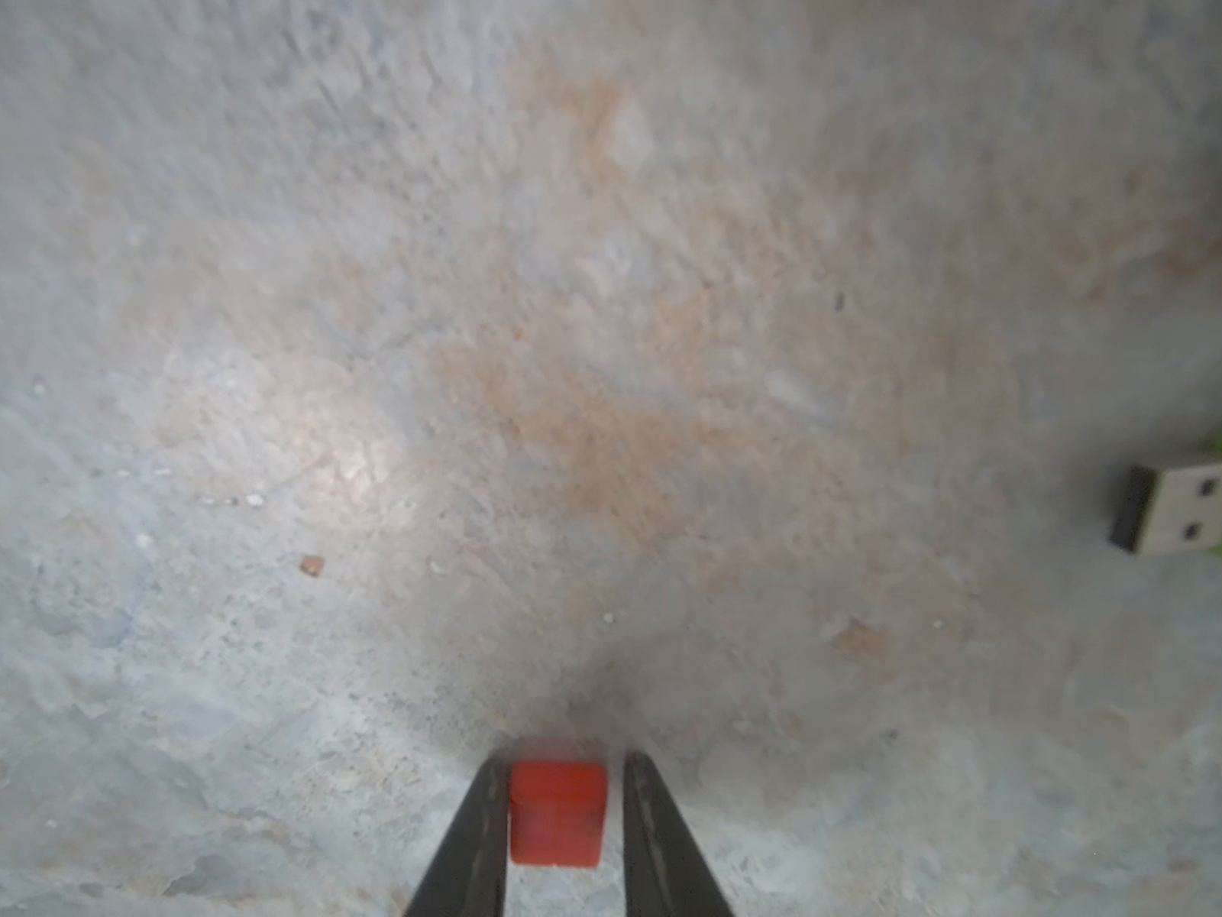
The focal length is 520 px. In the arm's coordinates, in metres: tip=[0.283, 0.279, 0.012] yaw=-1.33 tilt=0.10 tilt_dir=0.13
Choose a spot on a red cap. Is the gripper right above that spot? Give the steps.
Red cap: pixel (555, 811)
Going straight down, the gripper lands at: (568, 779)
Error right in the image ≈ -0.002 m
Error up in the image ≈ 0.000 m
Image right, in the arm's axes = (cos(yaw), sin(yaw)) = (cos(-1.33), sin(-1.33)) = (0.238, -0.971)
Image up, in the arm's axes = (-sin(yaw), cos(yaw)) = (0.971, 0.238)
Move = error right × image right + error up × image up = -0.002 × (0.238, -0.971) + 0.000 × (0.971, 0.238) = (0.000, 0.002) m
New position = tip + move = (0.283, 0.279) + (0.000, 0.002) = (0.283, 0.281) m
Length of the move = √(0.000² + 0.002²) = 0.002 m
Lined up (within 0.02 m)? 0.002 < 0.02, so yes
